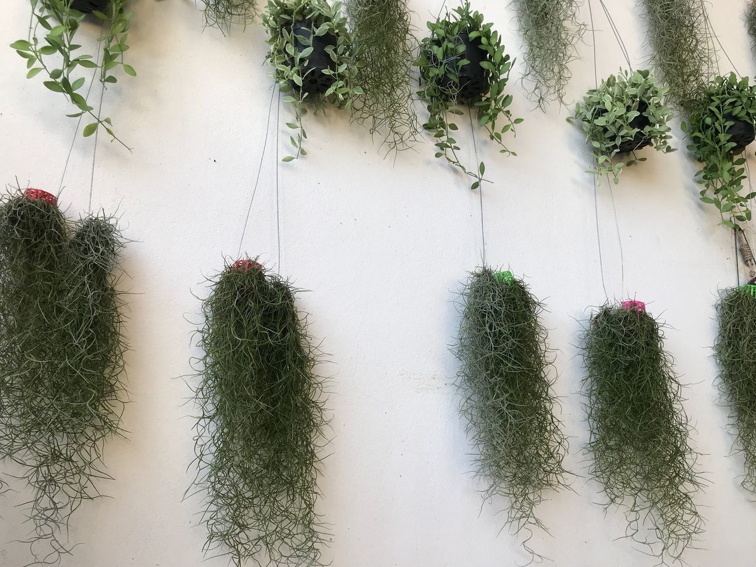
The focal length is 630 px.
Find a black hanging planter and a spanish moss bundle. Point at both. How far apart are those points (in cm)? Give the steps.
Black hanging planter: pixel (313, 59), depth: about 95.7 cm
Spanish moss bundle: pixel (510, 394), depth: about 96.0 cm
Offset in the image plane: about 58.6 cm
Depth offset = 96.0 - 95.7 = 0.3 cm
Straight-line distance = sqrt(offset in the image plane^2 + depth offset^2) = sqrt(58.6^2 + 0.3^2) = 58.6 cm
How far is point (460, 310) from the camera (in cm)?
104.9
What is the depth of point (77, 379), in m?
0.81
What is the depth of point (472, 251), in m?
1.08
